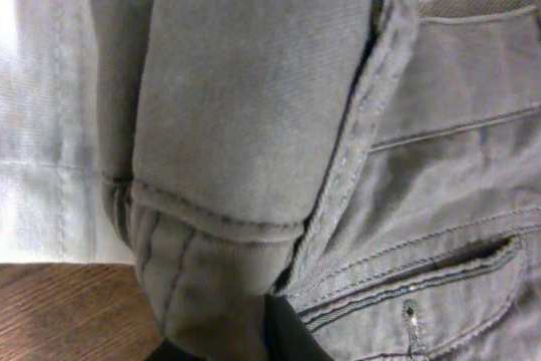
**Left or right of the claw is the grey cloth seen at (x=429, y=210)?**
right

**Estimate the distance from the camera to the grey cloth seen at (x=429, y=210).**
roughly 170 mm

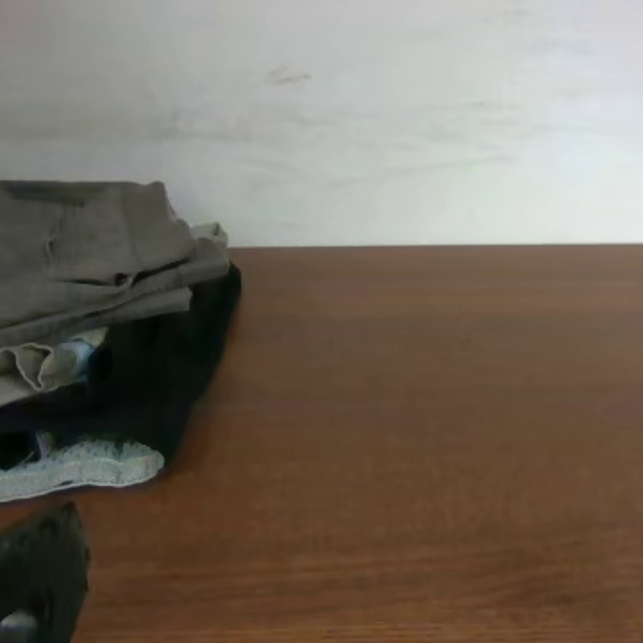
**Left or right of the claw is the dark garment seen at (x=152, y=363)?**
left

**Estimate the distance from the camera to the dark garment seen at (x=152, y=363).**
roughly 365 mm

